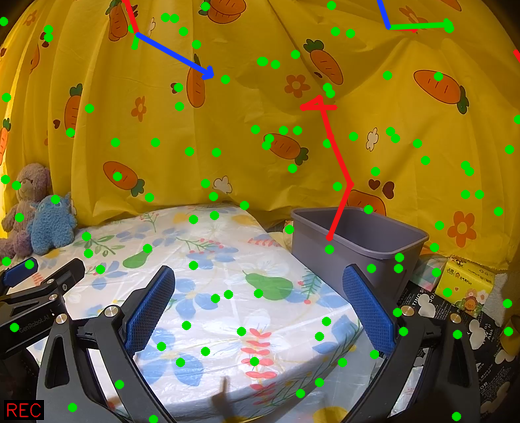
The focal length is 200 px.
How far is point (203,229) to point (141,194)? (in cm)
28.8cm
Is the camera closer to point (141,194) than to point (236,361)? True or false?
false
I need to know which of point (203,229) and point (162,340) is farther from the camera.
point (203,229)
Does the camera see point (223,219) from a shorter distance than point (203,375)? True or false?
false
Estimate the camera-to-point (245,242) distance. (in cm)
46.0cm
